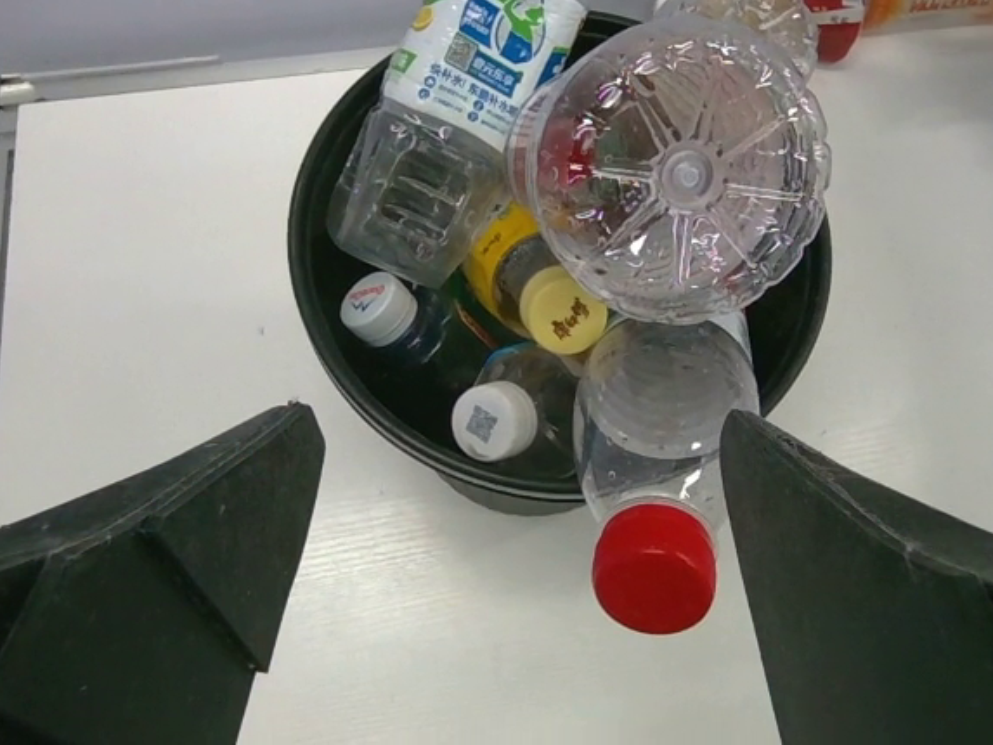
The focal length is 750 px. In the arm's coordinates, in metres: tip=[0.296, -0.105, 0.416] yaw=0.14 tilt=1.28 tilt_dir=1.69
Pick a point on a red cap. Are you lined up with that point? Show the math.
Red cap: at (655, 546)
Spot straight below the gripper: (500, 579)
Offset right in the picture: about 0.036 m
Offset up in the picture: about -0.018 m (measured parallel to the ground, though from here the point appears above the landing spot)
Picture right, in the arm's axes = (cos(yaw), sin(yaw)) = (cos(0.14), sin(0.14)) = (0.990, 0.140)
Picture up, in the arm's axes = (-sin(yaw), cos(yaw)) = (-0.140, 0.990)
Move = offset right * picture right + offset up * picture up = 0.036 * (0.990, 0.140) + (-0.018) * (-0.140, 0.990) = (0.038, -0.013) m
Target = tip + move = (0.296, -0.105) + (0.038, -0.013) = (0.334, -0.118) m
Length of the move = sqrt(0.038^2 + (-0.013)^2) = 0.040 m
Lined up (within 0.02 m)? 0.040 >= 0.02, so no
